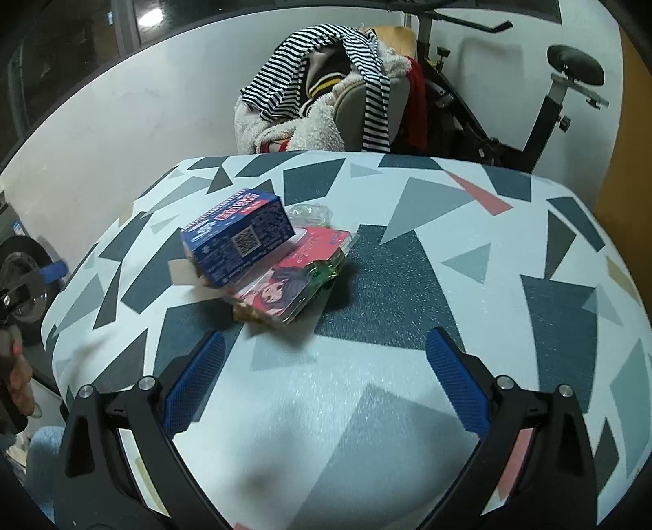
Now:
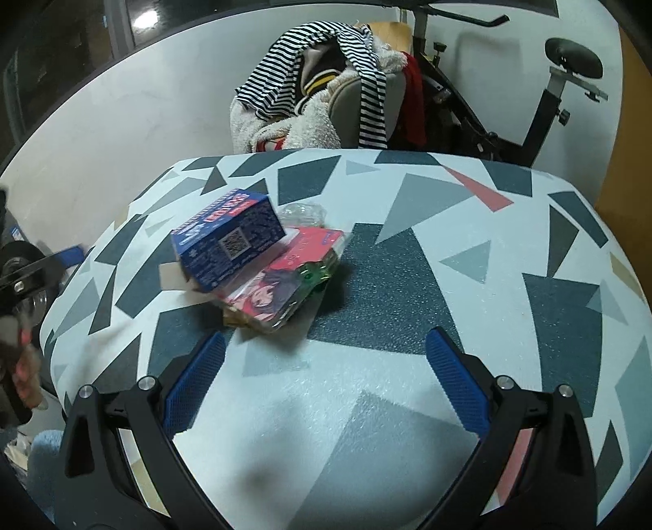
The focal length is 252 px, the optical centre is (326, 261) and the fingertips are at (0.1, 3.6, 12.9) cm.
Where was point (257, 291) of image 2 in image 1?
[267, 288]
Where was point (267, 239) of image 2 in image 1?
[277, 238]
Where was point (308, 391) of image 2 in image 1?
[315, 384]
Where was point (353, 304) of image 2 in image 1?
[359, 301]
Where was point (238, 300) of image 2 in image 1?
[249, 296]
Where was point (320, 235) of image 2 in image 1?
[328, 235]
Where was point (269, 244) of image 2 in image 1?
[279, 243]
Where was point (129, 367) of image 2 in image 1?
[134, 363]
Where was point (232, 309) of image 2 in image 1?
[242, 304]
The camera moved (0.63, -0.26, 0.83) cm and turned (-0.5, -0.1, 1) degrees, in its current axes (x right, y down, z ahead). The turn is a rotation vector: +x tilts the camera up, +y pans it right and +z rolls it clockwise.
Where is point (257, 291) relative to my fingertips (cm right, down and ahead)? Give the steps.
Match in image 1: (267, 288)
Lens distortion: small
With the camera's turn undone = (267, 288) rotated by (0.5, 0.1, -1) degrees = (268, 287)
Shift in x = 268 − 257 = 11 px
Pixels from centre = 268 − 326 = -58 px
Depth = (focal length × move right − pixels from centre × move ahead) / shift = (252 × 0.63 − (-58) × 0.83) / 11 = (158.76 − (-48.14)) / 11 = 206.9 / 11 = 18.8 cm
Right of the camera ≈ -5.3 cm
Down from the camera ≈ 2.3 cm
Offset = (right, down, depth) − fingertips = (-5.3, 2.3, 18.8) − (0.1, 3.6, 12.9) = (-5.4, -1.3, 5.9) cm
Would the fingertips close on that exact spot? no
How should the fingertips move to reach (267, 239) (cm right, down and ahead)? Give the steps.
Match in image 1: (277, 238)
Lens distortion: small
With the camera's turn undone = (277, 238) rotated by (0.5, 0.1, -1) degrees = (277, 237)
Shift in x = 277 − 267 = 10 px
Pixels from centre = 277 − 326 = -49 px
Depth = (focal length × move right − pixels from centre × move ahead) / shift = (252 × 0.63 − (-49) × 0.83) / 10 = (158.76 − (-40.67)) / 10 = 199.43 / 10 = 19.9 cm
Right of the camera = (x − centre x) × depth / focal length = (267 − 326) × 19.9 / 252 = -4.7 cm
Down from the camera = (y − centre y) × depth / focal length = (239 − 261) × 19.9 / 252 = -1.7 cm
Offset = (right, down, depth) − fingertips = (-4.7, -1.7, 19.9) − (0.1, 3.6, 12.9) = (-4.8, -5.3, 7.0) cm
Would the fingertips close on that exact spot? no
